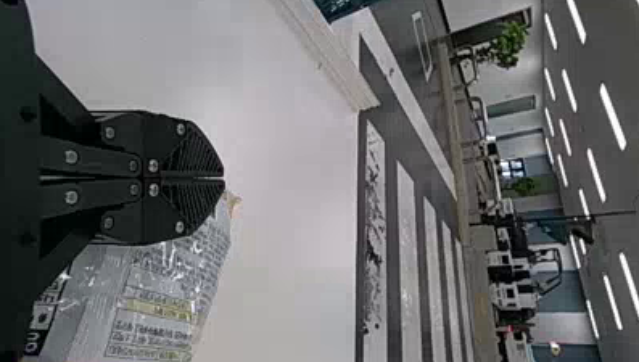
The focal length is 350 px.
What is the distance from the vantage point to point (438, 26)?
8.594 metres

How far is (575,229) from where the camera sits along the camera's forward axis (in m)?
5.362

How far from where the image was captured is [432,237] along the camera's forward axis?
4.217 meters

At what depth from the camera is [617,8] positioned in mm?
4836

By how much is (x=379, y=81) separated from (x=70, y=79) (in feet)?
10.987

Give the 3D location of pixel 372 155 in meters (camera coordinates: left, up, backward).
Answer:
(-0.439, 0.213, -2.869)

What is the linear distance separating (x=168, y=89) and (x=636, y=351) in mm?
10113

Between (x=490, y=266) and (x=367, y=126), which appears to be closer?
(x=367, y=126)

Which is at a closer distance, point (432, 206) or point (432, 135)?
point (432, 206)

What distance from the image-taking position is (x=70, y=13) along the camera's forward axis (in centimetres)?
23.1

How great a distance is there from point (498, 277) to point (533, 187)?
6113 millimetres

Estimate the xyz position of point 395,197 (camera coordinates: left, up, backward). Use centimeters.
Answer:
(-69.8, -14.7, -320.2)

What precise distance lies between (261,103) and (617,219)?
333.25 inches

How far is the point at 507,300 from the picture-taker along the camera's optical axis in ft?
26.146

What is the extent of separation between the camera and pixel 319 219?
1.515 ft

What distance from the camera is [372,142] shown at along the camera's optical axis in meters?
2.919

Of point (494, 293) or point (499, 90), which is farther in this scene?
point (499, 90)

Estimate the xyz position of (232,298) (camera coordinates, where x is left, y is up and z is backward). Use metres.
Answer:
(0.076, -0.103, -0.311)

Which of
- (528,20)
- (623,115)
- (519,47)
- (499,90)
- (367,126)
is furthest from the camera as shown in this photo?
(499,90)

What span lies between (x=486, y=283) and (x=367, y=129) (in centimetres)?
556.5

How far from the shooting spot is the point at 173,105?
0.292m

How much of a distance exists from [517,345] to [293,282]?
896.4cm

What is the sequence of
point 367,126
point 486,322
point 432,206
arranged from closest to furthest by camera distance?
1. point 367,126
2. point 432,206
3. point 486,322
